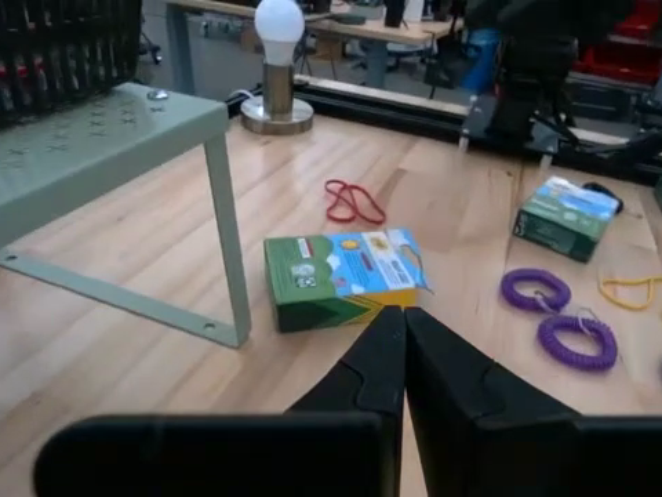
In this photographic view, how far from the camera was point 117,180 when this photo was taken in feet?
0.524

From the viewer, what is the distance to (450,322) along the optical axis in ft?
1.027

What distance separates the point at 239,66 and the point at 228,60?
0.657 ft

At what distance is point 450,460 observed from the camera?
0.219 feet

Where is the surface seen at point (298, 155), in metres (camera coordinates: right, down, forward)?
(-0.037, -0.111, 0.539)

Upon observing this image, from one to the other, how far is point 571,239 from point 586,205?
0.059 meters

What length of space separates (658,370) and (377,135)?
43.0 cm

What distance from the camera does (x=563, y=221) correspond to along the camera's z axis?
15.13 inches

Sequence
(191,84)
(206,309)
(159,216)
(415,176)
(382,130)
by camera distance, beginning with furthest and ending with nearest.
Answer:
(191,84)
(382,130)
(415,176)
(159,216)
(206,309)

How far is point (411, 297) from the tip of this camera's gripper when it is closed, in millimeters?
202

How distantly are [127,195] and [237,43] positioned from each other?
393.1 centimetres

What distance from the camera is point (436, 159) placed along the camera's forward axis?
1.817ft

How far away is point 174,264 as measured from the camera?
0.355 m

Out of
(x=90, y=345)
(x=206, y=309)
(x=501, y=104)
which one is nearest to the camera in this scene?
(x=90, y=345)

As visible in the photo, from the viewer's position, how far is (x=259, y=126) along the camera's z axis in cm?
58.5

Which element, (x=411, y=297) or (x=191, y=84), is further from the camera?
(x=191, y=84)

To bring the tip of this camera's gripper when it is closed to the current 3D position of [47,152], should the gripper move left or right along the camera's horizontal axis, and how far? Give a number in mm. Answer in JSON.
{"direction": "left", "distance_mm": 111}

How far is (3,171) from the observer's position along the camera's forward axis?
14.1 centimetres

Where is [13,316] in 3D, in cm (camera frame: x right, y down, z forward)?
(-20.5, 4.4, 30.2)

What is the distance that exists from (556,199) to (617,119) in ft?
11.144

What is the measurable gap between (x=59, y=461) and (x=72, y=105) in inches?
7.62

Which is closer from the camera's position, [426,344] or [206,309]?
[426,344]

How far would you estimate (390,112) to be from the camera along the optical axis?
64.3 centimetres

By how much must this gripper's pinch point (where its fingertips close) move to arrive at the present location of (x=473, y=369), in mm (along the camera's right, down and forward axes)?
(5, -1, -38)

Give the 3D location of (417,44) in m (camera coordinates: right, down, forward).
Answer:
(0.317, -0.743, 1.616)

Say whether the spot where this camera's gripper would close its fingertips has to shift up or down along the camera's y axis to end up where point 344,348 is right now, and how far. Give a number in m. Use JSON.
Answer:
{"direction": "down", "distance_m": 0.045}

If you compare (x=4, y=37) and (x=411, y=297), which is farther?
(x=411, y=297)
